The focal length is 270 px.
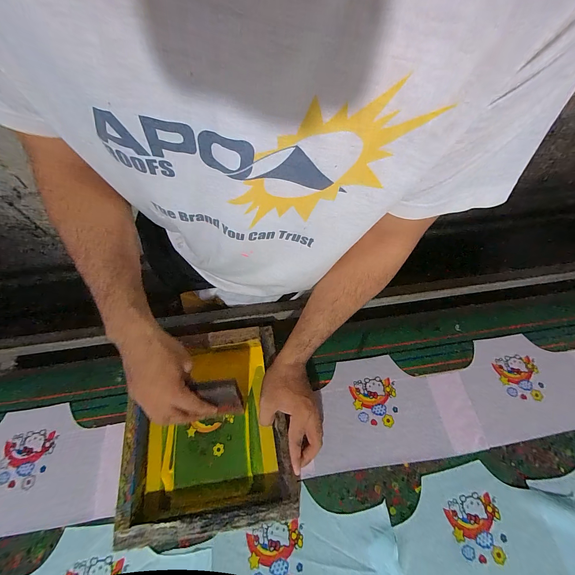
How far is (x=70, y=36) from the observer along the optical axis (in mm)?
161

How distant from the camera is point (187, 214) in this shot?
0.304 m

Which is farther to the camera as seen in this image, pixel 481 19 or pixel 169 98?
pixel 169 98

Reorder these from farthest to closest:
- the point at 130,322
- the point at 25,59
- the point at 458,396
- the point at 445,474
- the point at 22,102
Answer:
the point at 458,396, the point at 445,474, the point at 130,322, the point at 22,102, the point at 25,59

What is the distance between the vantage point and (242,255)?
35.0cm

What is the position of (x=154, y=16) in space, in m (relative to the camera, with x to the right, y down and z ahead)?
(-0.072, -0.147, 0.147)

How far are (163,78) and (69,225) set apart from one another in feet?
0.790

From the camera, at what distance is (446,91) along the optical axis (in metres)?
0.168

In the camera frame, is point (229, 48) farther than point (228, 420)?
No

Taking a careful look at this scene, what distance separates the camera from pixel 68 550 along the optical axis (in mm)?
373

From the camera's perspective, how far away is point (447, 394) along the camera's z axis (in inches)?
18.84

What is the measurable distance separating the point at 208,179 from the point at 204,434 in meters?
0.398

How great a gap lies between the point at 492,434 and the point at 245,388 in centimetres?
41.5

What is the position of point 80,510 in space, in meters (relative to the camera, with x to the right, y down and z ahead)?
(-0.303, 0.327, 0.398)

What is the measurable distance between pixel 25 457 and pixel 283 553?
1.373ft

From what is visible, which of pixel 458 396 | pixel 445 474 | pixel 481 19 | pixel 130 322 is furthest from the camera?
pixel 458 396

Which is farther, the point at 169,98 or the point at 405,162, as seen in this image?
the point at 405,162

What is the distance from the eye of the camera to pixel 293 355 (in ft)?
1.372

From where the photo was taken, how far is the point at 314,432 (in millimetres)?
408

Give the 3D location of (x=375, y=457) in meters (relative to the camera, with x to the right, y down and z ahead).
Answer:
(0.140, 0.270, 0.431)

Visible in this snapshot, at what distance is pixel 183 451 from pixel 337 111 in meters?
0.494

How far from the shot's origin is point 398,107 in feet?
0.586

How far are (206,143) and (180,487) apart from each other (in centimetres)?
46.5
